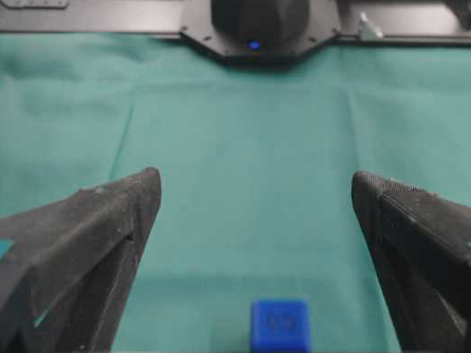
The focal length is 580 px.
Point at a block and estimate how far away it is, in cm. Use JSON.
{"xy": [280, 326], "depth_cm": 38.9}
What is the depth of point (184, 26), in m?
0.72
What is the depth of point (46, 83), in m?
0.66
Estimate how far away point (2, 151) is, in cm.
57.6
